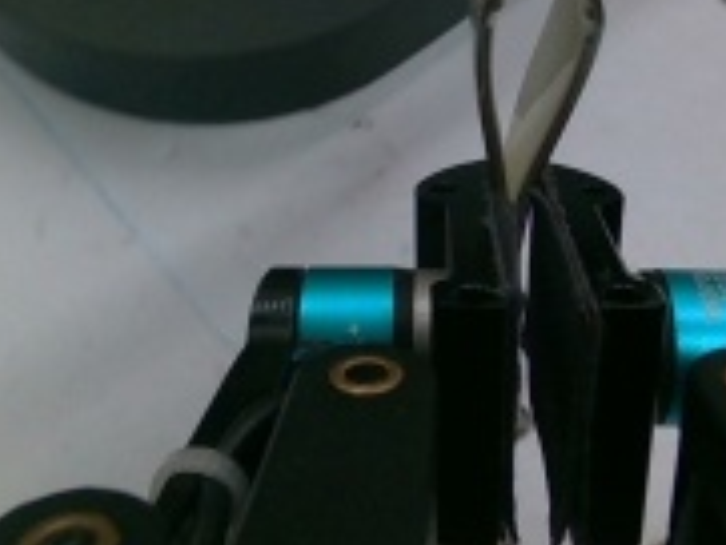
Camera-to-point at (659, 246) range? (Unit: m) 0.213 m
Camera-to-point at (723, 502) range? (Unit: m) 0.065 m
Camera-to-point at (202, 358) range? (Unit: m) 0.202 m
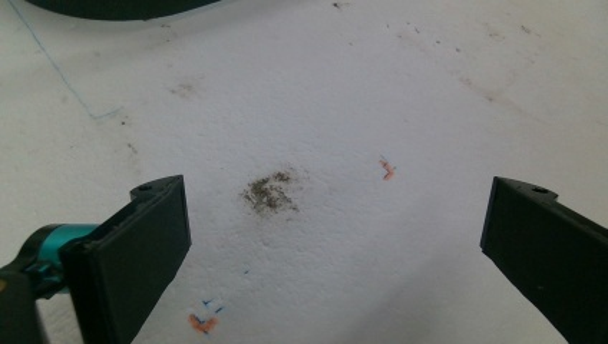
Camera-to-point at (385, 138) range? (Unit: m) 0.159 m
Camera-to-point at (212, 19) range? (Unit: m) 0.194 m
Camera-to-point at (149, 17) range? (Unit: m) 0.186 m
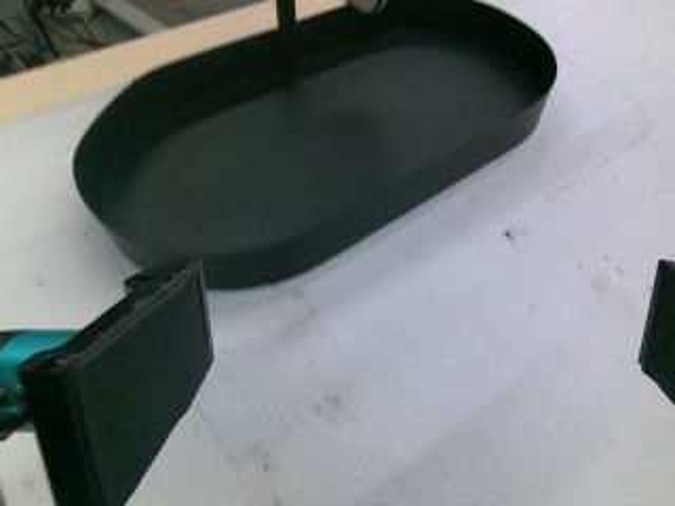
Camera-to-point at (15, 34) range? (Unit: m) 1.340 m
Camera-to-point at (49, 119) range? (Unit: m) 0.301 m
Camera-to-point at (311, 429) range? (Unit: m) 0.185 m
